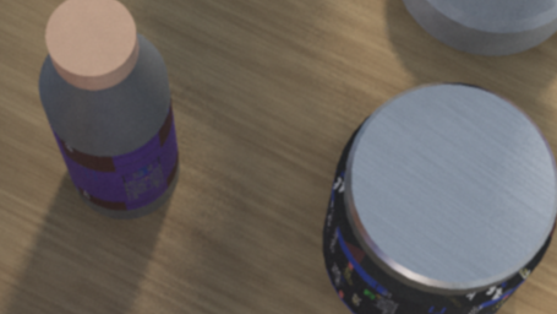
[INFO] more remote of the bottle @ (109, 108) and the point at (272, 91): the point at (272, 91)
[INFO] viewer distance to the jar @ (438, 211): 504 mm
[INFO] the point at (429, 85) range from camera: 520 mm
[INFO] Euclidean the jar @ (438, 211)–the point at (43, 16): 224 mm
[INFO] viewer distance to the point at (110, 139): 501 mm
